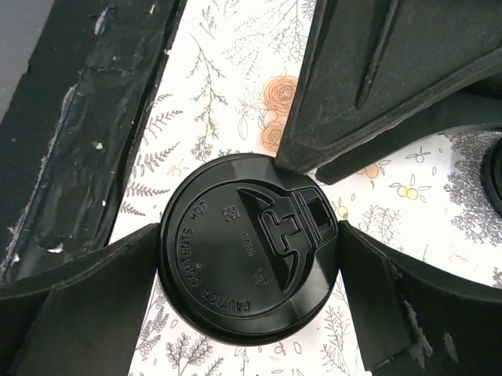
the lid at x=248, y=269 grip opening (m): 0.075
camera-to-lid at x=248, y=269 distance (m): 0.129
